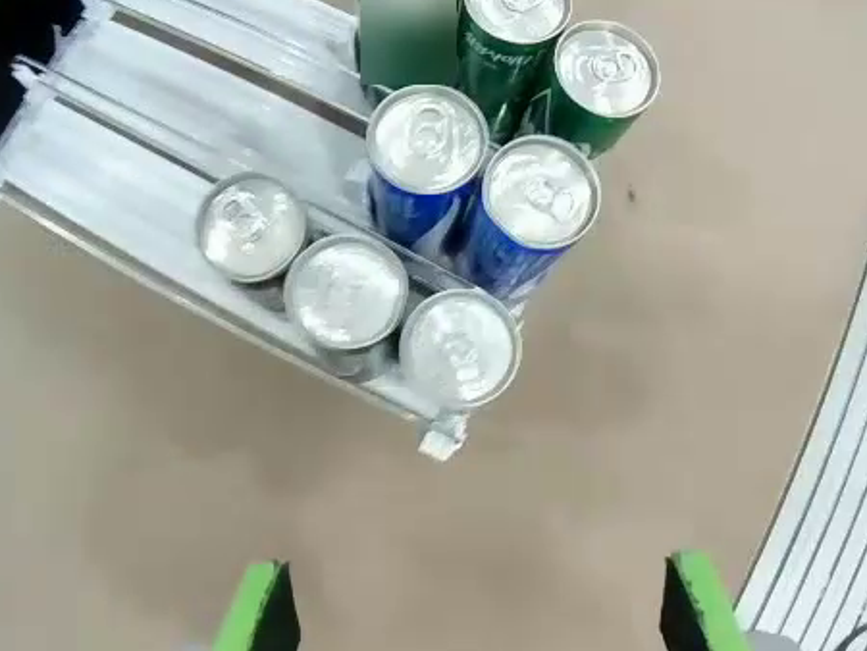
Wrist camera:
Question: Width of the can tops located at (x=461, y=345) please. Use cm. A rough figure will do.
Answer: 5 cm.

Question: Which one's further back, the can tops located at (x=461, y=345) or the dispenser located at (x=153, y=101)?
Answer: The dispenser.

